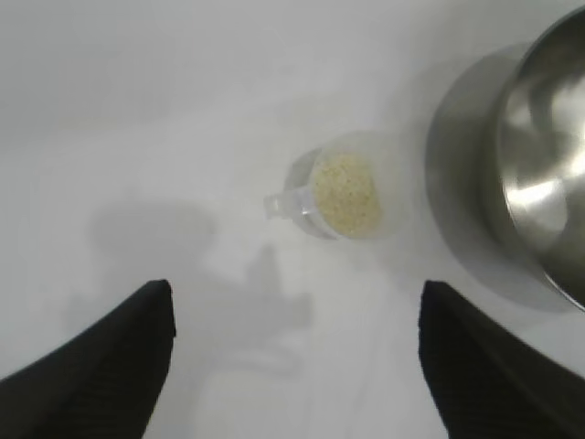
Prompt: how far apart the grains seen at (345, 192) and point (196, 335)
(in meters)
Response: Close to 0.150 m.

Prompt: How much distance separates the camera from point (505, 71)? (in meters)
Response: 0.399 m.

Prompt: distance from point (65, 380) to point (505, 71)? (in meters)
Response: Somewhere around 0.411 m.

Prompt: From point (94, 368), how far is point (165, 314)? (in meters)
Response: The distance is about 0.035 m.

